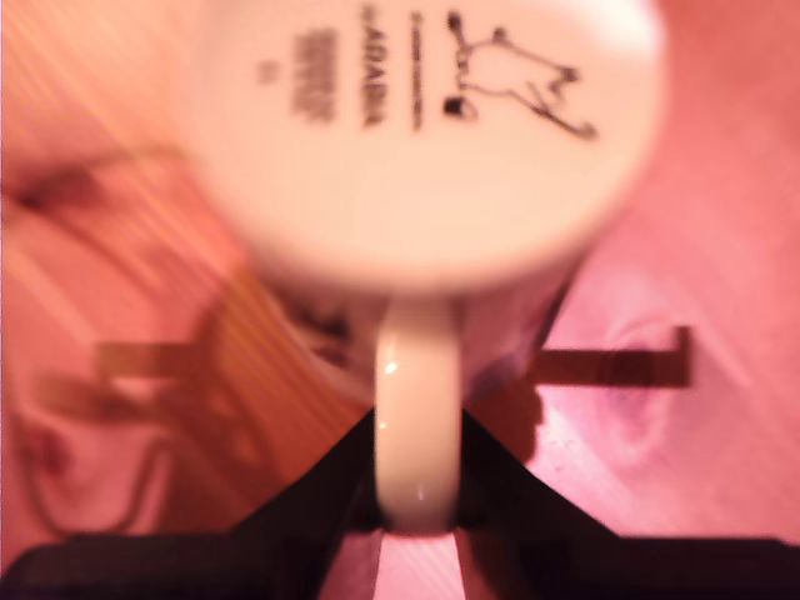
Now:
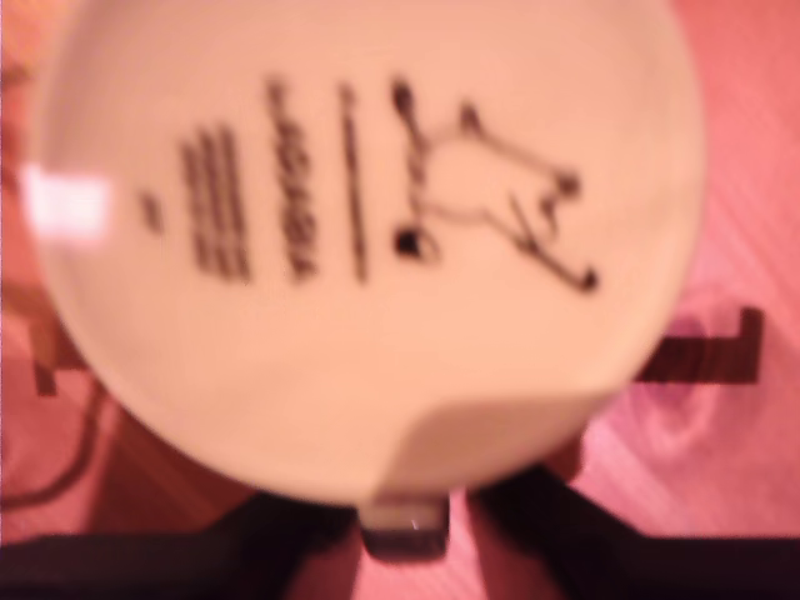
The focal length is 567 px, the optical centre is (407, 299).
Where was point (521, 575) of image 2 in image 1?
on the gripper
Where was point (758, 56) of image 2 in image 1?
[677, 144]
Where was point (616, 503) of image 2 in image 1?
[589, 504]
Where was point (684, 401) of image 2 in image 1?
[640, 414]
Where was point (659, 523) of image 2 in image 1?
[626, 523]
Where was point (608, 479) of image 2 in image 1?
[582, 482]
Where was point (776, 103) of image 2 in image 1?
[694, 178]
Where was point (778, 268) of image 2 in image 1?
[706, 303]
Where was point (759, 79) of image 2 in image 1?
[679, 160]
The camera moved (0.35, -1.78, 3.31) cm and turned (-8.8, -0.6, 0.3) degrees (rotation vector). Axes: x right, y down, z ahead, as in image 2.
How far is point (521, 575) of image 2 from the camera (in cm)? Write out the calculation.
Same point in image 1: it moves with the camera, so can't triangulate
Depth by eye ≈ 8.5 cm
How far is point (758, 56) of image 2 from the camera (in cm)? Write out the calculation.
Same point in image 1: (677, 144)
Lens distortion: small
With the camera's turn undone = (677, 144) rotated by (8.8, 0.6, -0.3) degrees = (699, 43)
Parallax in x = 699 − 758 = -59 px
Pixels from centre = 699 − 407 = 292 px
Depth = (focal length × move right − pixels from centre × move ahead) / parallax = (567 × 0.35 − 292 × 3.31) / (-59) = (198.45 − 966.52) / (-59) = -768.07 / (-59) = 13.0 cm
